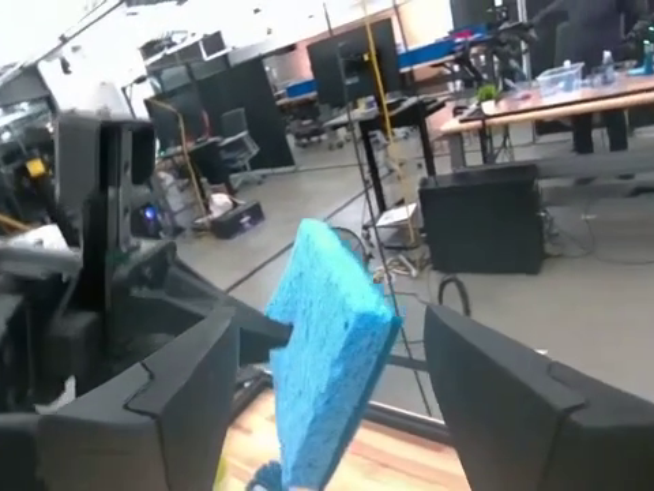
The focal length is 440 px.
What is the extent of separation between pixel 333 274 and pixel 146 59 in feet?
19.345

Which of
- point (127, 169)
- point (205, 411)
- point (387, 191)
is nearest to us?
point (205, 411)

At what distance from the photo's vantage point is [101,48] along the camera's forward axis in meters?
4.963

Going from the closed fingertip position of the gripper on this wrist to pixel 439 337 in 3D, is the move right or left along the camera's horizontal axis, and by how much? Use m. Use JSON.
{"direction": "right", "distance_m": 0.022}

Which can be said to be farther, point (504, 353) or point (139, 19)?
point (139, 19)

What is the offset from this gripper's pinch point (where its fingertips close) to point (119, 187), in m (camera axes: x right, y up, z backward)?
(-0.086, 0.043, -0.062)

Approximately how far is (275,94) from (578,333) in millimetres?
4659

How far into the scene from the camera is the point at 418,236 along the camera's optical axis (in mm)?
3039

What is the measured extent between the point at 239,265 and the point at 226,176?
1.838m

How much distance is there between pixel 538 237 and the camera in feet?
7.970

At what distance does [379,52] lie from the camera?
2.516 meters

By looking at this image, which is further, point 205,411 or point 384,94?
point 384,94

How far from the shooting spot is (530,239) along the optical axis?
8.037 feet

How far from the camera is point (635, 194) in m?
2.678

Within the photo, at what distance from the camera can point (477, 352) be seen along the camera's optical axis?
83 millimetres

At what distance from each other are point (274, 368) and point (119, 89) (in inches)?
231.15

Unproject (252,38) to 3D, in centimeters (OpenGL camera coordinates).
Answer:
(-91.2, 251.3, -531.5)

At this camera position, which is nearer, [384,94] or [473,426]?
[473,426]

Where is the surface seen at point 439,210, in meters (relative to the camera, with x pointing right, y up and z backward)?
(0.638, 0.199, -2.591)

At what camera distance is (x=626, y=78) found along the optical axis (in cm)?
235.0

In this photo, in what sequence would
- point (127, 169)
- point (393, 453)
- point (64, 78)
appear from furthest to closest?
point (64, 78)
point (393, 453)
point (127, 169)

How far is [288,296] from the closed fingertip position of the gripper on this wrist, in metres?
0.107

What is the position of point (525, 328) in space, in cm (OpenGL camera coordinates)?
(94.1, -39.5, -217.4)

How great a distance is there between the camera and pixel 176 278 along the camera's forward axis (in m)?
0.211

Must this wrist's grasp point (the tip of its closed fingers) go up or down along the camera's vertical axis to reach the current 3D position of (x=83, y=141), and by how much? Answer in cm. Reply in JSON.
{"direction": "up", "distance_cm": 5.8}

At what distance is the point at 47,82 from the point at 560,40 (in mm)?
5137

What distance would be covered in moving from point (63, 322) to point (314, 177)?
19.225ft
